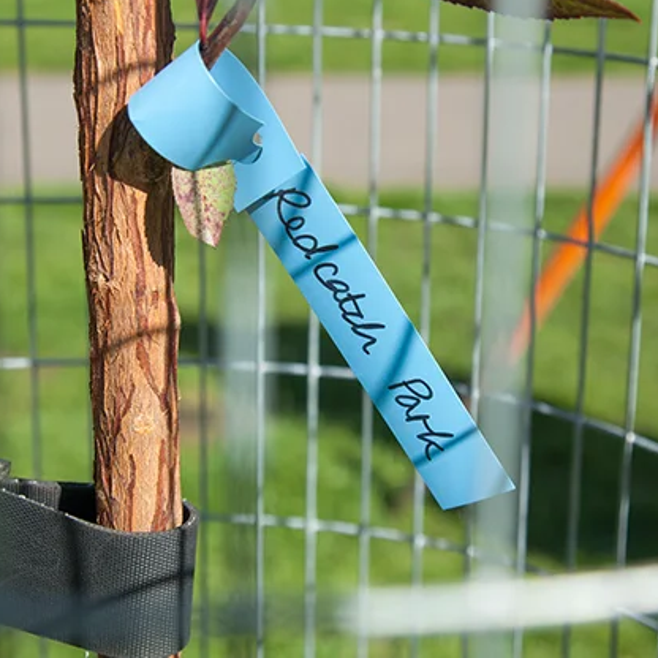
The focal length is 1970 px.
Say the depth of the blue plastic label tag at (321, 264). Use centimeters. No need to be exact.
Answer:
Approximately 53 centimetres.
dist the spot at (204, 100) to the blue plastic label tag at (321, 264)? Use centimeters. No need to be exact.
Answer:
6 centimetres or so.
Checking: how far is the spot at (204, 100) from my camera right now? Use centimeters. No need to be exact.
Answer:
Roughly 50 centimetres from the viewpoint.
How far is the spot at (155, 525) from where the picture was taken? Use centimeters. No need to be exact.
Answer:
I'd say 54 centimetres.
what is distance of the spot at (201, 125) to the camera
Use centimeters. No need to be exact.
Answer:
About 50 centimetres.
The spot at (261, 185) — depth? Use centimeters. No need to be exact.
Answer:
Estimated at 53 centimetres.
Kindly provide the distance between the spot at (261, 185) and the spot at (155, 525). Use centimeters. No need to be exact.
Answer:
Just about 10 centimetres.
